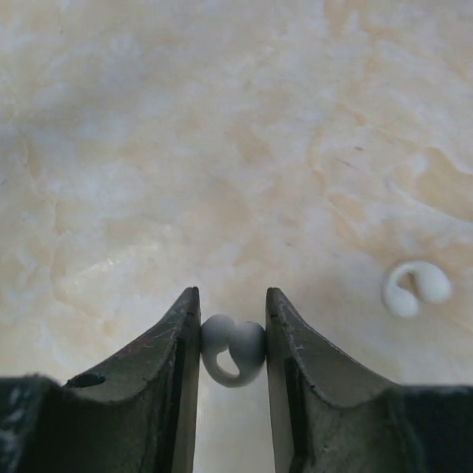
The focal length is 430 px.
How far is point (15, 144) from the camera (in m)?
0.224
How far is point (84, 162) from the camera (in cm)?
21.9
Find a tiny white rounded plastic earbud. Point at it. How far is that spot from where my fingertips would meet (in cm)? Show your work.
Where the fingertips would meet: pixel (236, 298), depth ≈ 14.9 cm
Tiny white rounded plastic earbud: pixel (431, 280), depth ≈ 18.3 cm
Ahead = object depth − fingertip depth = 18.3 − 14.9 = 3.4 cm
Right of the fingertips ≈ 8.3 cm
Down from the fingertips ≈ -0.3 cm
Distance = √(ahead² + right² + down²) = √(3.4² + 8.3² + (-0.3)²) = 9.0 cm
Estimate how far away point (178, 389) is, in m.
0.080
